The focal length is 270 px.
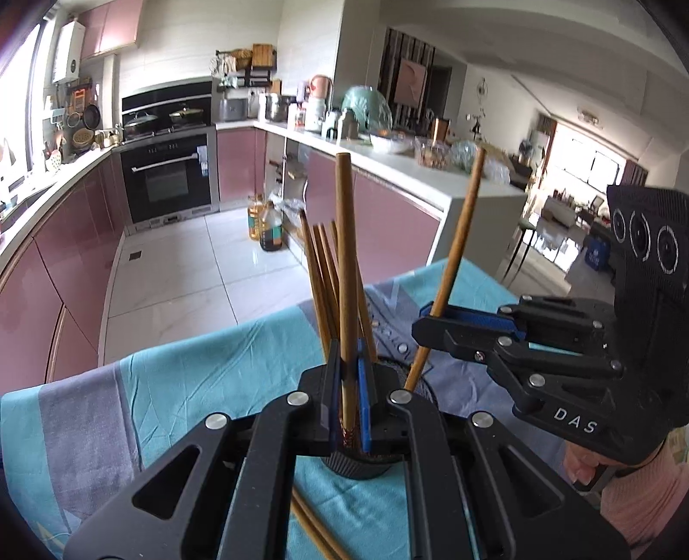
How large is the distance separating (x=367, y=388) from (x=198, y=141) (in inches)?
89.74

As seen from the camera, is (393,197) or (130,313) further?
(130,313)

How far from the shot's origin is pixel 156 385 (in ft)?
0.74

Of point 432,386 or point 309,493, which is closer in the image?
point 309,493

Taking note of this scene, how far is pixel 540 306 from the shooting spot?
5.29 inches

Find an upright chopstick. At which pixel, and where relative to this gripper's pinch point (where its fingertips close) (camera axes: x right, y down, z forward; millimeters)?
[346,276], offset (0, -36, -23)

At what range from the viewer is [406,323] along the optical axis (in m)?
0.37

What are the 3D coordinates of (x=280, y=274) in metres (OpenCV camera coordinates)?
(-0.413, -0.030, 1.618)

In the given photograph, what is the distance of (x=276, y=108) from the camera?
5.350ft

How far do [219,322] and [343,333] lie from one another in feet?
4.37

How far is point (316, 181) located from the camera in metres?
1.24

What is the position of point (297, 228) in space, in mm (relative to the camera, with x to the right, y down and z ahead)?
(-315, -320, 1657)

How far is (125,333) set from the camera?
1.05 metres

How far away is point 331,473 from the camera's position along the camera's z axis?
20.3 centimetres

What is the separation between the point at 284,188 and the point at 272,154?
354 millimetres

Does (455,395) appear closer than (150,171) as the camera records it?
Yes

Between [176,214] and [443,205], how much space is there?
2.19m

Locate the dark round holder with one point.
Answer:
(366, 468)

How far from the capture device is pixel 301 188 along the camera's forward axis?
5.272ft
